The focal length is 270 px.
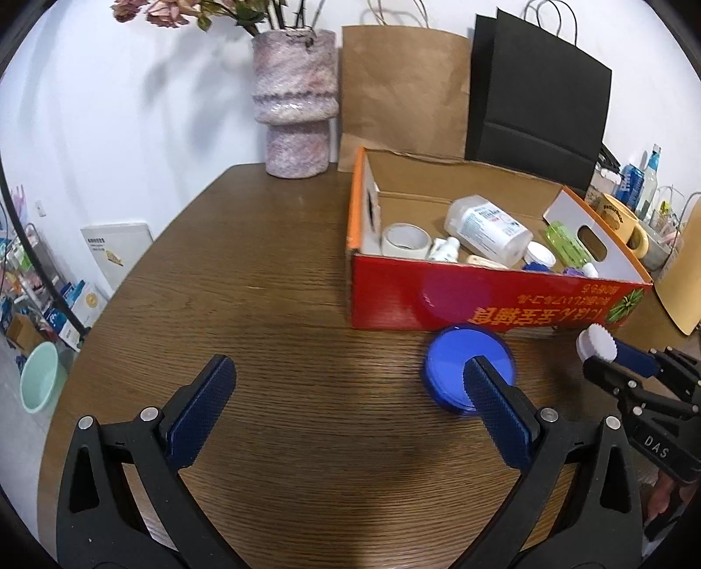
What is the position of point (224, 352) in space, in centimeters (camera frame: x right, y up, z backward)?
(-8.9, -5.4, -17.4)

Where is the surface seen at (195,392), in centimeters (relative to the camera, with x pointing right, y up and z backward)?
(-5.0, -3.8, -7.3)

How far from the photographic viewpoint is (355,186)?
8.23 inches

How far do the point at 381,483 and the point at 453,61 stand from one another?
49.0 centimetres

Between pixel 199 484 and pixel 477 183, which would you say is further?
pixel 477 183

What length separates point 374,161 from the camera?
31.8cm

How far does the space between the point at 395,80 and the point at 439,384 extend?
1.307ft

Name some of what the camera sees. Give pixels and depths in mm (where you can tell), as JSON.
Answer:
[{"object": "tape roll", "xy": [405, 240], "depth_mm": 246}, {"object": "pink knitted vase", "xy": [295, 105], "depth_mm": 303}, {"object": "large white bottle", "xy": [488, 230], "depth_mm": 230}, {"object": "red cardboard box", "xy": [482, 302], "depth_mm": 164}, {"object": "black bag", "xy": [539, 87], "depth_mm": 247}, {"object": "white ribbed-cap jar", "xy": [596, 343]}]

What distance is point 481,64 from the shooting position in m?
0.268

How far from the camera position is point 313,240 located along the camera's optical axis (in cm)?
27.4

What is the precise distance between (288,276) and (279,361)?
8.5 cm

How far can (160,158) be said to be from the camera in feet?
1.534

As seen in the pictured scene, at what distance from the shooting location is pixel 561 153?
304 mm

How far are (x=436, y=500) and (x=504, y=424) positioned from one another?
3.39 inches

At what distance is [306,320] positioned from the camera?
19.9 centimetres

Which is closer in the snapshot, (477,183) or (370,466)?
(370,466)

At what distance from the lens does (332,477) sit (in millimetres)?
117
